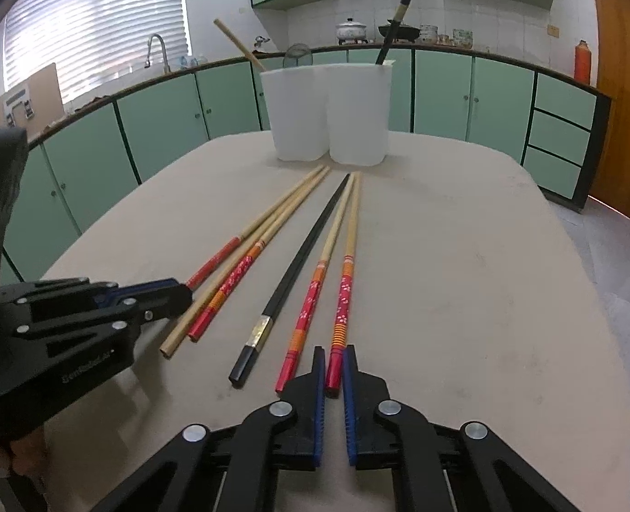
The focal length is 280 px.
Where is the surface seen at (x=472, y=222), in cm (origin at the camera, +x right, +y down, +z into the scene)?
(12.6, -3.0, 20.1)

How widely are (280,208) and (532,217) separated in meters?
0.23

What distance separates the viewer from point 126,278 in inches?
7.60

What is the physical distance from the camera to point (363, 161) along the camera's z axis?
303 mm

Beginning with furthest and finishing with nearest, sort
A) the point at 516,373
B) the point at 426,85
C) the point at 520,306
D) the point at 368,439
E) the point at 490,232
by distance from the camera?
1. the point at 426,85
2. the point at 490,232
3. the point at 520,306
4. the point at 516,373
5. the point at 368,439

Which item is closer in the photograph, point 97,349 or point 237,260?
point 97,349

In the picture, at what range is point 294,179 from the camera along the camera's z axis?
29.1 cm

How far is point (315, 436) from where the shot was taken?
0.07 meters

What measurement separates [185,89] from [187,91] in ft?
0.07

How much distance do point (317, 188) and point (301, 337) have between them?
17.3 centimetres

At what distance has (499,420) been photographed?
0.277ft

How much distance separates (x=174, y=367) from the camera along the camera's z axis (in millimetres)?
126

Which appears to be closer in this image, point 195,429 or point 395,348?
point 195,429

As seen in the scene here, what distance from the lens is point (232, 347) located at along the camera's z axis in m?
0.13

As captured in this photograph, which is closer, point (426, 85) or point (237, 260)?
point (237, 260)

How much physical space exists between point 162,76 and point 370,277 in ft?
5.22

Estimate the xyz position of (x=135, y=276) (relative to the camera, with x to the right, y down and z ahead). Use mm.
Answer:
(-145, 13, 193)

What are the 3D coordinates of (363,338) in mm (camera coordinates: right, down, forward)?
(23, 40, 130)

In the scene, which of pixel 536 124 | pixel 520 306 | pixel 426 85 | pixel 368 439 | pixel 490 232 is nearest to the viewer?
pixel 368 439

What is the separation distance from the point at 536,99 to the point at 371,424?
66.38 inches

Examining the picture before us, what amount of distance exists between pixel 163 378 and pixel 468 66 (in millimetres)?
1738

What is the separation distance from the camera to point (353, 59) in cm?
150.8

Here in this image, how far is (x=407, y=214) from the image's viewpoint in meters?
0.21
